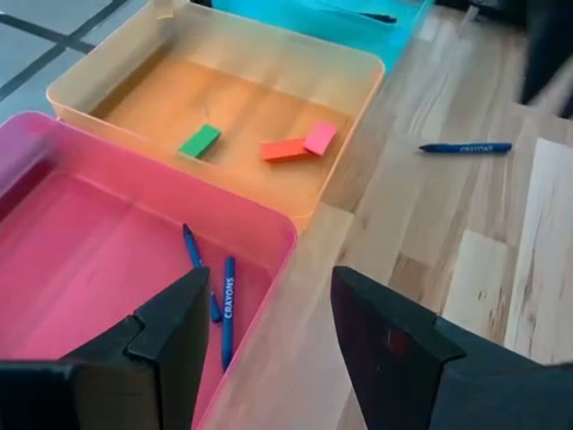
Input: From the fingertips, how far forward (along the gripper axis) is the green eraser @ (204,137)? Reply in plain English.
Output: Approximately 28.1 cm.
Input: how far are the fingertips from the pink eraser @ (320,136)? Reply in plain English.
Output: I'd put it at 28.4 cm.
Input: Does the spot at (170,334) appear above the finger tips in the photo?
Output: No.
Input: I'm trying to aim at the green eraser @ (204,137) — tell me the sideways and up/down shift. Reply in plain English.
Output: Move the gripper 4.8 cm to the left and 0.1 cm up.
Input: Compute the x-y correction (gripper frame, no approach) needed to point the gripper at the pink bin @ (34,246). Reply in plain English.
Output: In the end effector's frame, pointing the fingers straight at the pink bin @ (34,246) calls for a shift of 18.5 cm to the left and 7.6 cm down.
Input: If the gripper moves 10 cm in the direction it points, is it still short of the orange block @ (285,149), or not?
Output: Yes.
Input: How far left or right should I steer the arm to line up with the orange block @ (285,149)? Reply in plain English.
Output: 2.9 cm to the right, more or less.
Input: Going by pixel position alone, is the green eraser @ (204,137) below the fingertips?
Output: No.
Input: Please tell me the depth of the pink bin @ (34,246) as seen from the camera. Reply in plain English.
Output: It's about 32.2 cm away.
